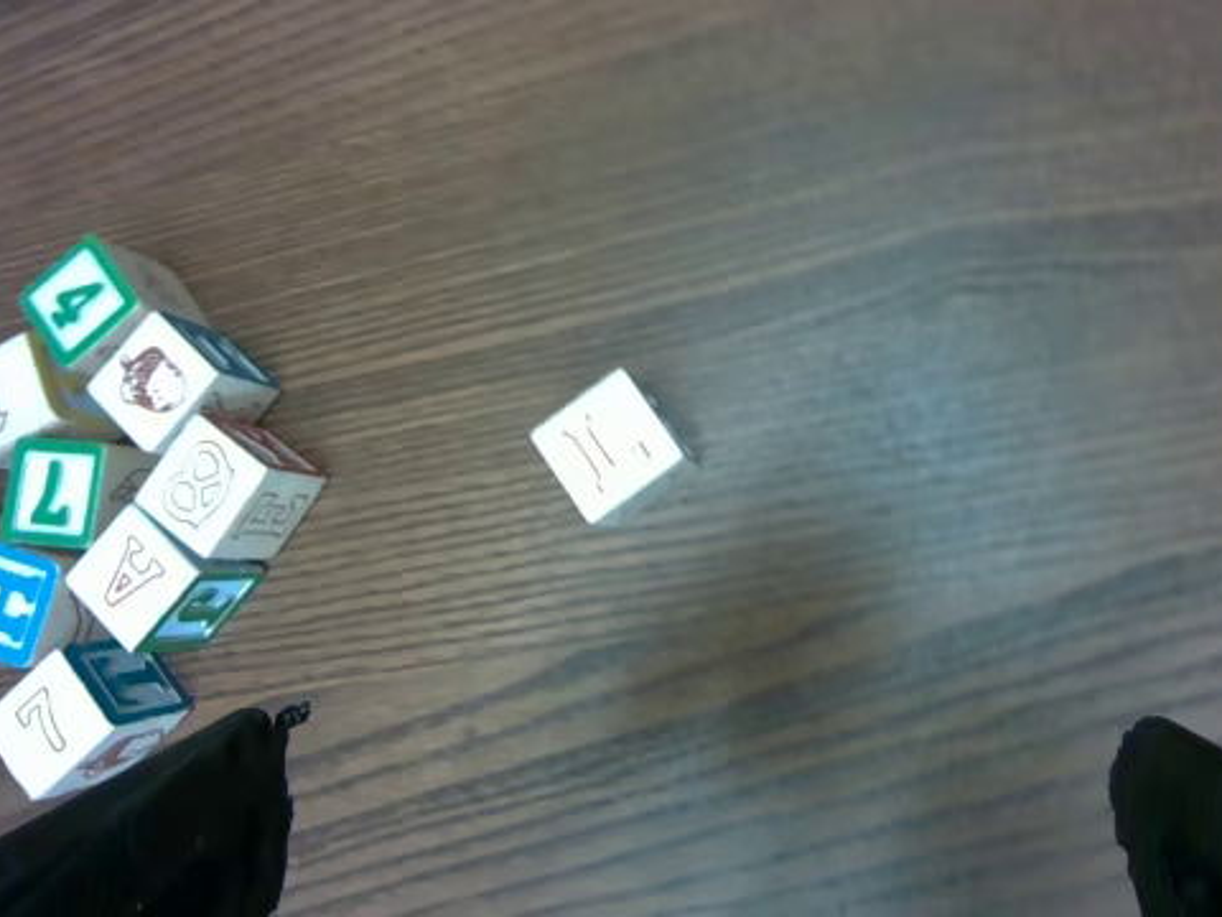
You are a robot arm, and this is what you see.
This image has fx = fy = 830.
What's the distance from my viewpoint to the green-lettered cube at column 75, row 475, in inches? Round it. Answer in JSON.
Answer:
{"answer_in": 9}
